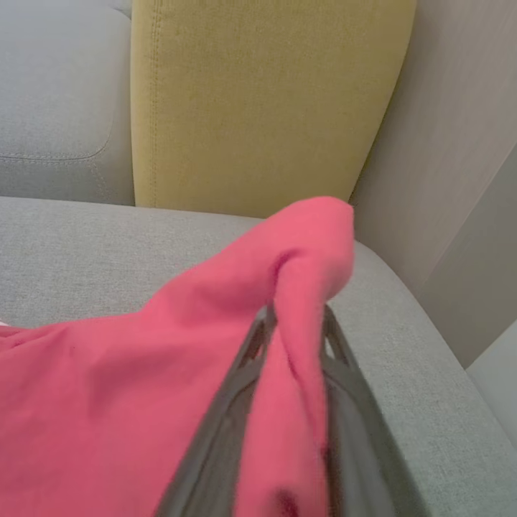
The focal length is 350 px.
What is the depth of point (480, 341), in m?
0.609
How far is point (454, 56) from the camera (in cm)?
38.9
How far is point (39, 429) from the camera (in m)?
0.152
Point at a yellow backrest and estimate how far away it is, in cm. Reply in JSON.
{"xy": [262, 94], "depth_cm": 38.9}
